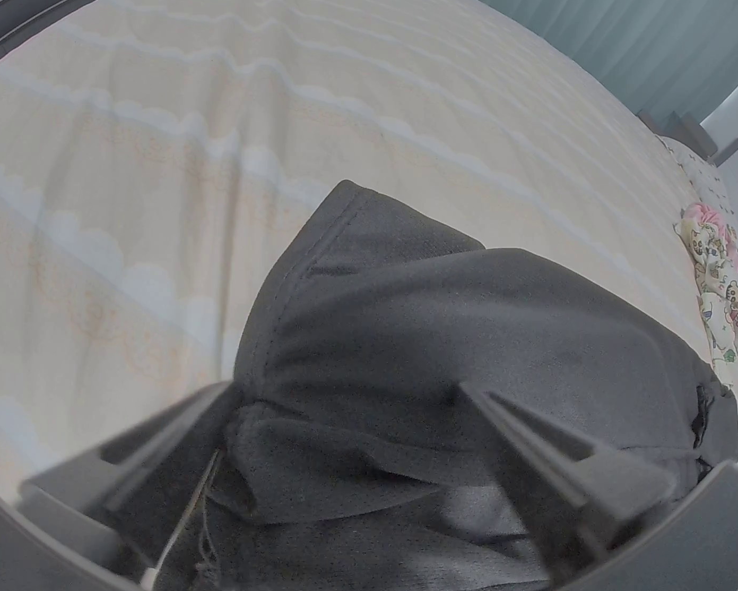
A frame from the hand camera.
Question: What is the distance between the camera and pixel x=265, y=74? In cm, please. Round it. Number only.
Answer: 13

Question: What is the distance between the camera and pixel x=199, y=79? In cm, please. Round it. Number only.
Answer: 12

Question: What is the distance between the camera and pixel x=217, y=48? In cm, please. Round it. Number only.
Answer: 13

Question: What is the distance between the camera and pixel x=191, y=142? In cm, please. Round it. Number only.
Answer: 10

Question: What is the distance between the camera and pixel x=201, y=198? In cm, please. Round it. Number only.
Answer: 10

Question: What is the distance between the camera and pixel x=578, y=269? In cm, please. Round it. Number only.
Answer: 17

